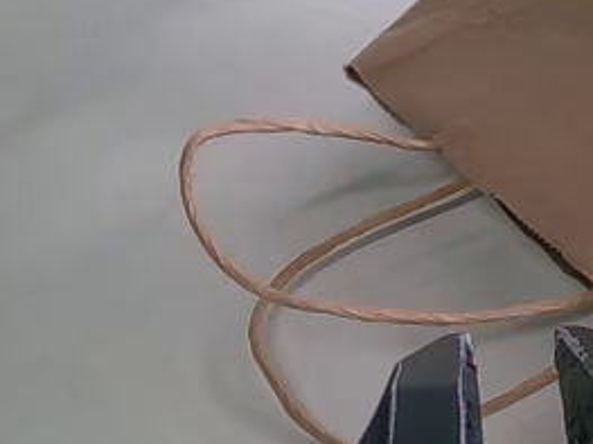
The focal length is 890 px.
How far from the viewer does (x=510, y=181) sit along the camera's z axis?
0.269 metres

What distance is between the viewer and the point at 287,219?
0.960 feet

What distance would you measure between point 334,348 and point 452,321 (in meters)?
0.038

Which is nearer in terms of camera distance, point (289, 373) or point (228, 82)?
point (289, 373)

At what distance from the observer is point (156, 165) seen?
322 mm

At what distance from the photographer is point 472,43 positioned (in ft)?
0.993

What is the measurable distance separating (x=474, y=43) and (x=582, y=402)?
9.45 inches

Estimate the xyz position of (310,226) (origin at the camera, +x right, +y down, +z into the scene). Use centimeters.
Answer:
(0.5, 0.2, 29.0)

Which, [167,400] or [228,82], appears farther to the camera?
[228,82]

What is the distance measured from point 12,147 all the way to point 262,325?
0.136 m

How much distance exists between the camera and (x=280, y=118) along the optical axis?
1.086ft

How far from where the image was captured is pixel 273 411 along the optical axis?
242 mm

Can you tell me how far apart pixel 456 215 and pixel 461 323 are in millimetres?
58

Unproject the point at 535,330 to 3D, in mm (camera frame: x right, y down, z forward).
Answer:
(69, 31, 248)

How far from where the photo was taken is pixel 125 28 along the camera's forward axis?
0.391 meters

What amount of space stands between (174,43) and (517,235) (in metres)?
0.172

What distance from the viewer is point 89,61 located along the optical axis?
1.236ft

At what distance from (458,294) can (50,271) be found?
5.11 inches

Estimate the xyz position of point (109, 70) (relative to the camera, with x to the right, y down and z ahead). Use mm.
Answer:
(-72, -59, 370)

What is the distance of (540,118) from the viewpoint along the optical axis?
27.6 centimetres
